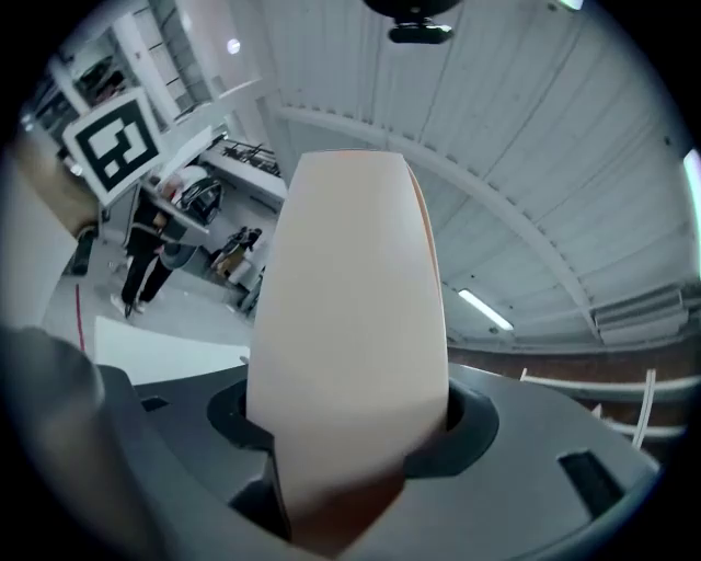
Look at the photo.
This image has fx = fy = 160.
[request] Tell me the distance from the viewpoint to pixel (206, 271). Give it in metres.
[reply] 2.962 metres from the camera.
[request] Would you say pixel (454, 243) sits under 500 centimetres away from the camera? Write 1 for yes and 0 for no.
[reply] 1
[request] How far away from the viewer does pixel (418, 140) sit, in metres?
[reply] Somewhere near 1.354 metres.
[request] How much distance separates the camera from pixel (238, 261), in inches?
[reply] Somewhere near 161.6 inches.
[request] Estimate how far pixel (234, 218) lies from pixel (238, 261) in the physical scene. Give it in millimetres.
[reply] It comes to 1903 millimetres.
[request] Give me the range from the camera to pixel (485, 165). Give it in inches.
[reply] Roughly 44.7 inches from the viewpoint.
